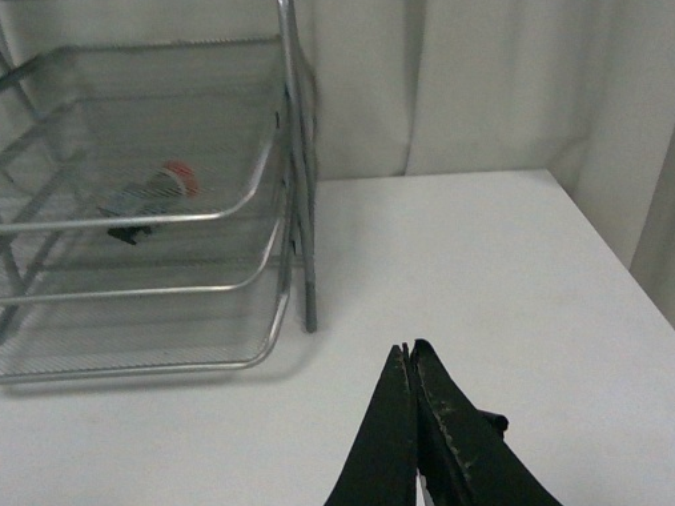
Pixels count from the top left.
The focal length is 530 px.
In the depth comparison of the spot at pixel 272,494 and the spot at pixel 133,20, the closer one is the spot at pixel 272,494.
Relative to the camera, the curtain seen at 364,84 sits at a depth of 611 mm.
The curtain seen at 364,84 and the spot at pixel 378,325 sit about 292 mm from each other.
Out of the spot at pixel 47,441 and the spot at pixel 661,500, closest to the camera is the spot at pixel 661,500.
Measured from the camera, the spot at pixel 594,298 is 500 mm away.
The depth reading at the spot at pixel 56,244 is 589 mm.
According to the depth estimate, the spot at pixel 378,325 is 481 mm from the camera.
